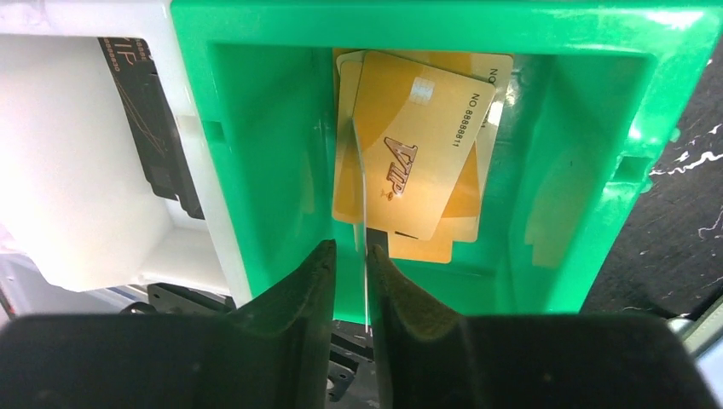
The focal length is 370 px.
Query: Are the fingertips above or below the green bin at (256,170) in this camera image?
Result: below
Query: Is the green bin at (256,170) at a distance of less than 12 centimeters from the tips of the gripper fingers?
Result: yes
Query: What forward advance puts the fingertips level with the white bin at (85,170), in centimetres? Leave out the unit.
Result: 5.6
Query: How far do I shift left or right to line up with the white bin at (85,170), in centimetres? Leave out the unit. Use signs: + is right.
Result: -14.0
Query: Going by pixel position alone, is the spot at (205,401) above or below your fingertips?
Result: below
